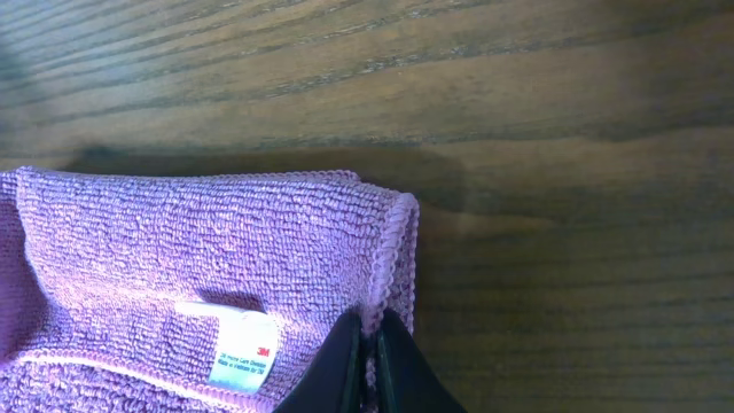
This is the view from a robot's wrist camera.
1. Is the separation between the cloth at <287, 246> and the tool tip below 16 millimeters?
No.
